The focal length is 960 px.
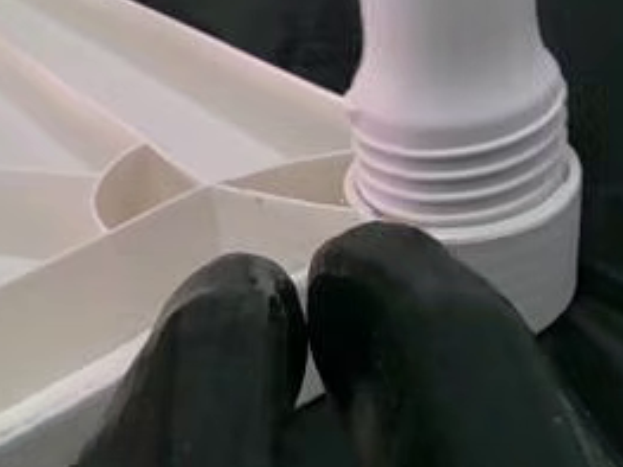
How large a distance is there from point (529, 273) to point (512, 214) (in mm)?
14

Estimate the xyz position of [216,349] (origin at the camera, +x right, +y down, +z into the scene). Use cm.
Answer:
(-0.7, 0.9, 7.5)

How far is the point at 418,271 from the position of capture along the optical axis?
3.24 inches

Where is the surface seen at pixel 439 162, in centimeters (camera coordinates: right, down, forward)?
(2.7, -1.5, 20.6)

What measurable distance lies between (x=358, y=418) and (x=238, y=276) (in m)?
0.017

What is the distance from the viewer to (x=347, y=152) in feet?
0.764

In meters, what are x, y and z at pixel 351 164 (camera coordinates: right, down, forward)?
(0.009, -0.016, 0.224)

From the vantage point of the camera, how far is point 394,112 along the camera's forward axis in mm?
207

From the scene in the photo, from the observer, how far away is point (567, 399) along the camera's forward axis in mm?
70

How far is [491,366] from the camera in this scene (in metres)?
0.071

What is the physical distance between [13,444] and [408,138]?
10.1 cm

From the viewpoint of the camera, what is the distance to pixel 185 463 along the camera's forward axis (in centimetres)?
6.4

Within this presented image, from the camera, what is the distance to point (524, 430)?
6.6cm

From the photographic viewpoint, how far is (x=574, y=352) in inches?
8.77

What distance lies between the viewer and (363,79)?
0.698ft
